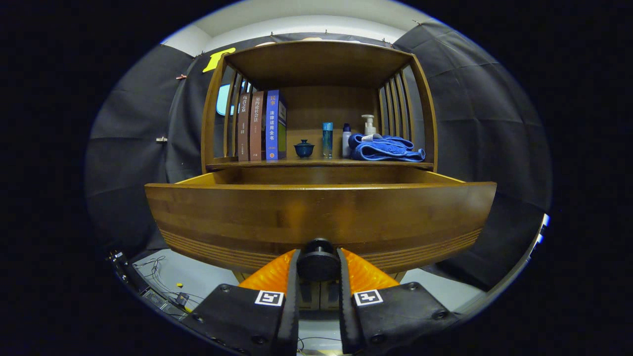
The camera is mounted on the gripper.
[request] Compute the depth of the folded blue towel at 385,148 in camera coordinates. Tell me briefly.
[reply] It's 34.8 centimeters away.
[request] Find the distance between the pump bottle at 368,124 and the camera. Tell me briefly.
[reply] The camera is 53.9 centimeters from the pump bottle at 368,124.
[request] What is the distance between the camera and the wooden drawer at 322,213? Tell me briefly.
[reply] Roughly 13.7 centimeters from the viewpoint.
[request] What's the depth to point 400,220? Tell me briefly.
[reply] It's 13.8 centimeters away.
